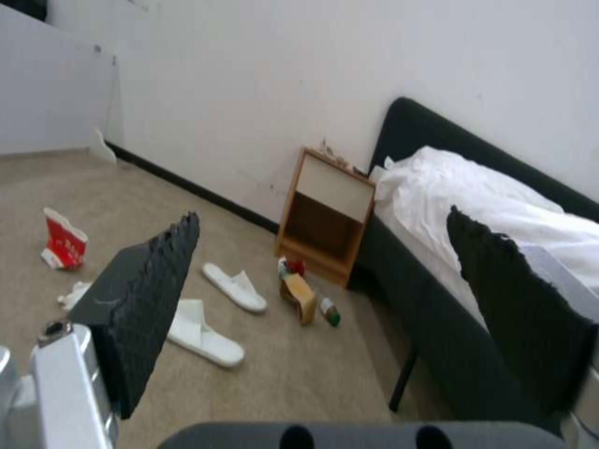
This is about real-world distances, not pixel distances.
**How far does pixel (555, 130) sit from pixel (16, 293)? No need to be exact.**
approximately 2.5 m

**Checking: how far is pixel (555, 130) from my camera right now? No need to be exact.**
approximately 1.8 m

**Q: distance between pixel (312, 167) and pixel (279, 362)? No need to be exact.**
approximately 0.8 m

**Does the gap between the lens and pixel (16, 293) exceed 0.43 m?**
yes

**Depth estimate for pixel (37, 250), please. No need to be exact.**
approximately 0.8 m

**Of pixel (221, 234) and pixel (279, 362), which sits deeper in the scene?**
pixel (221, 234)

